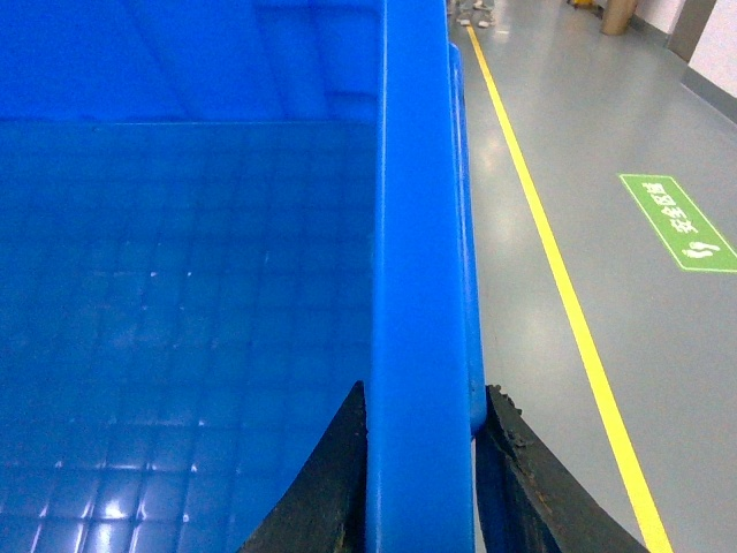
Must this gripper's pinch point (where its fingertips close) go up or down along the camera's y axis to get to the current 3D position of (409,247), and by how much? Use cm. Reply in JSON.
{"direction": "up", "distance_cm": 3.0}

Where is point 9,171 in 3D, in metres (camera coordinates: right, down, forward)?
(-0.232, -0.072, 0.289)

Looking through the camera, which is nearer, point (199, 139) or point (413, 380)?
point (413, 380)

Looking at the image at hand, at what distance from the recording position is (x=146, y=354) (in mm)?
240

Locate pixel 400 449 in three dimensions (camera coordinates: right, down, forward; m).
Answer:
(0.003, 0.025, 0.070)

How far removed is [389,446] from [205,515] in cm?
17.5

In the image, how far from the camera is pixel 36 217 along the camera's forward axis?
10.90 inches

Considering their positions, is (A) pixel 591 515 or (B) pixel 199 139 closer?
(A) pixel 591 515

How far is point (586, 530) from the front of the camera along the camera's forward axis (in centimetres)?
6.2

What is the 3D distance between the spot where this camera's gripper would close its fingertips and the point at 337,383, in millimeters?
134

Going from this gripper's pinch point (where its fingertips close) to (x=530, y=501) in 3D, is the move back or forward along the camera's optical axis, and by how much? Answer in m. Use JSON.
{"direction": "back", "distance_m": 0.035}

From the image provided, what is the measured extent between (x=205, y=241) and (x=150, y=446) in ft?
0.372

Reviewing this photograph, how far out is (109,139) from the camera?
29.2cm

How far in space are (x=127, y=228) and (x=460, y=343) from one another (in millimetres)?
258

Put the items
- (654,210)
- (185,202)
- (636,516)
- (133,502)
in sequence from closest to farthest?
1. (133,502)
2. (185,202)
3. (636,516)
4. (654,210)

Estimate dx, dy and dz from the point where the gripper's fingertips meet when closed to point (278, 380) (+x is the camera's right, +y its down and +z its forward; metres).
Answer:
(-0.060, 0.025, 0.131)

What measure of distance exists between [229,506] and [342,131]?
0.707 feet

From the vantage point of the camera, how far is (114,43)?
232 mm

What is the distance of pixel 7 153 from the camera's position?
29.2cm

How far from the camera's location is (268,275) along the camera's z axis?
0.847 feet

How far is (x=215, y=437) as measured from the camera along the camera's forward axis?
0.723ft

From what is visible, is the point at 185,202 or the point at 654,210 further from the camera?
the point at 654,210

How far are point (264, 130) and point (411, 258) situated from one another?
0.242 m

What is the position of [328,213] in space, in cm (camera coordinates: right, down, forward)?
(-2.9, -4.2, 27.2)

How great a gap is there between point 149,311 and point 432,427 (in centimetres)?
22.3

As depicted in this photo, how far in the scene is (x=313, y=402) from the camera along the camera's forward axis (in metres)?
0.226

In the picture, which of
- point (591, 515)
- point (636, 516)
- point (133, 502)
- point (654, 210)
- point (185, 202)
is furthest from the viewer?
point (654, 210)
